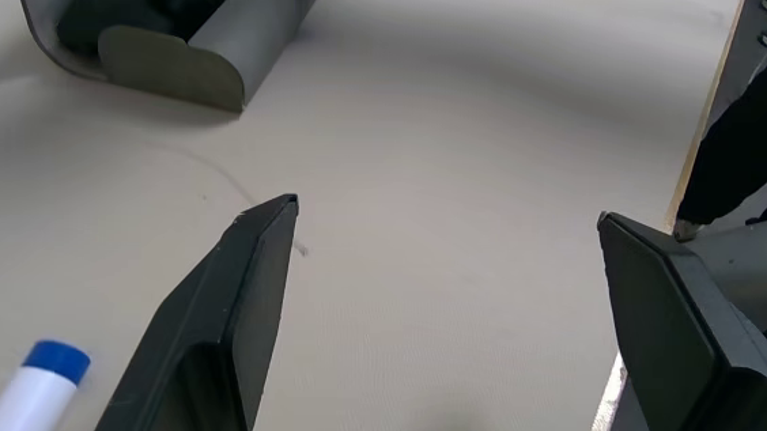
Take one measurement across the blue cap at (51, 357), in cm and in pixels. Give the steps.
Physical size ≈ 1.4 cm
Endpoints: (31, 350), (86, 370)
Apparent size = √((86 - 31)² + (370 - 350)²) = 59 px
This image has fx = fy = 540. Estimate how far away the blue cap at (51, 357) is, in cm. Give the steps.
Depth = focal length · physical size / apparent size = 540 · 1.4 / 59 = 12.8 cm
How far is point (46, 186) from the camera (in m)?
0.184
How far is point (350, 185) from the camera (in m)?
0.204
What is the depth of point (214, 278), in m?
0.091
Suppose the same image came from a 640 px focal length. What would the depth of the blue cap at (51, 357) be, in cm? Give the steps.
Depth = focal length · physical size / apparent size = 640 · 1.4 / 59 = 15.2 cm
